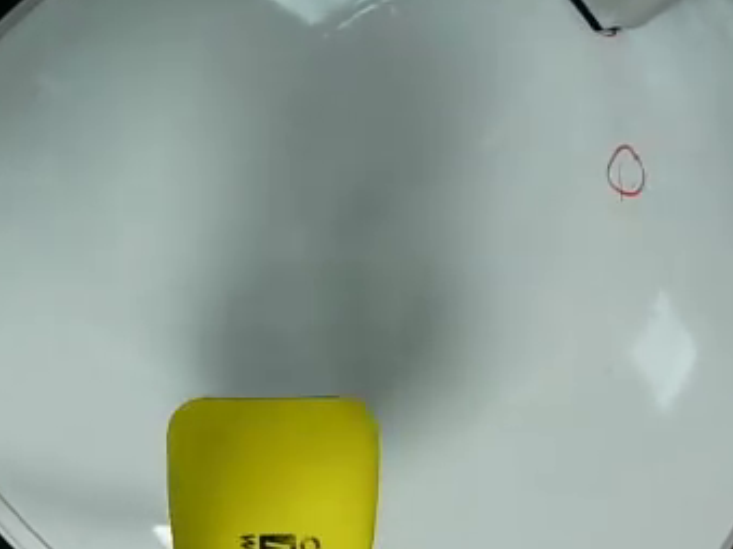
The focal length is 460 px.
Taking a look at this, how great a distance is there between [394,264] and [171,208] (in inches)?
3.70

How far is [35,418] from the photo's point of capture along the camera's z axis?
0.489ft

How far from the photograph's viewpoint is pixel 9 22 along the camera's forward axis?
174 millimetres

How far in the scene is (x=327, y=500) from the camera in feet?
0.267

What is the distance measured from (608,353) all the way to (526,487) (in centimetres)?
7.8

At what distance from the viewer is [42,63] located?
0.569ft

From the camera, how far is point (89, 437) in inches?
6.02

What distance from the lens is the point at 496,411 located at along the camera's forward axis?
0.189 m

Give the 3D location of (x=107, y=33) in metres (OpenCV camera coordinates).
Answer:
(-0.119, -0.131, 0.182)

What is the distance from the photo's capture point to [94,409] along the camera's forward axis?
0.155 m

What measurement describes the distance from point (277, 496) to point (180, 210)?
132 mm

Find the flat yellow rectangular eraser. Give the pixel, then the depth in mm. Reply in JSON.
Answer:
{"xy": [267, 491], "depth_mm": 79}

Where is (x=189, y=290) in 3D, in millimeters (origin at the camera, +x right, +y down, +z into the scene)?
(-70, 5, 171)

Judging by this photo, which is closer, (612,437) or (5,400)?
(5,400)

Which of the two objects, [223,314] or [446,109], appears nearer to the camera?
[223,314]

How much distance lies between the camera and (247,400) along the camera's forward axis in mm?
84

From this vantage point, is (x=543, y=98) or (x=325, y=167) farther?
(x=543, y=98)

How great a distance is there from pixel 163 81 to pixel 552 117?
0.191m
